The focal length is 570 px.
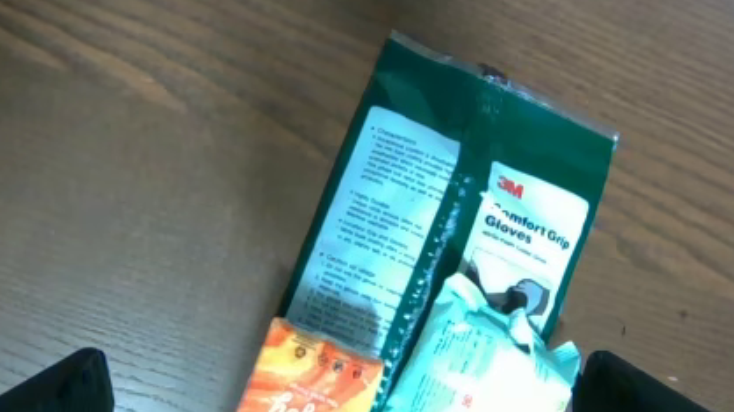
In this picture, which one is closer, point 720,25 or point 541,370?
point 541,370

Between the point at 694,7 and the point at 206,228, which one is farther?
the point at 694,7

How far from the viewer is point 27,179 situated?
25.6cm

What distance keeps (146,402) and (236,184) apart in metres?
0.11

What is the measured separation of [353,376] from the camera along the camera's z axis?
23.9 centimetres

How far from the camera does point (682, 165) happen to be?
33.4 cm

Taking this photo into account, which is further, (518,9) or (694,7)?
(694,7)

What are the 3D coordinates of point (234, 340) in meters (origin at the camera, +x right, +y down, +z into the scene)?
(-0.063, 0.064, 0.271)

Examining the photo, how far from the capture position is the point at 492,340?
0.848ft

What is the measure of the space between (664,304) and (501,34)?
174mm

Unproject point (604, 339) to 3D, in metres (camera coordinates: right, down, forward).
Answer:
(0.127, 0.071, 0.313)

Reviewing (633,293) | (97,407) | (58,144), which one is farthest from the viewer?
(633,293)

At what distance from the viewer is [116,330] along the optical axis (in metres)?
0.26

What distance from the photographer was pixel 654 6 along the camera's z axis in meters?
0.34

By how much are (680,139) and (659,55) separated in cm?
5.1

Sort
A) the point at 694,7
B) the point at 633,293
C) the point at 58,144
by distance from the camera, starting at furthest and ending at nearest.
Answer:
the point at 694,7 > the point at 633,293 > the point at 58,144

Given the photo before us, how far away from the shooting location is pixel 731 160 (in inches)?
13.48

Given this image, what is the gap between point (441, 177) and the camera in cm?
28.9

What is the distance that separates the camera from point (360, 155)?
0.938ft

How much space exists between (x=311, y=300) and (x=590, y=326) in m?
0.15

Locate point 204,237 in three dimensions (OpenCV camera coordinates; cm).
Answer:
(-7.8, 1.5, 27.2)

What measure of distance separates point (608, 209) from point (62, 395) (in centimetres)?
29.9

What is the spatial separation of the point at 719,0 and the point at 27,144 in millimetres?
399
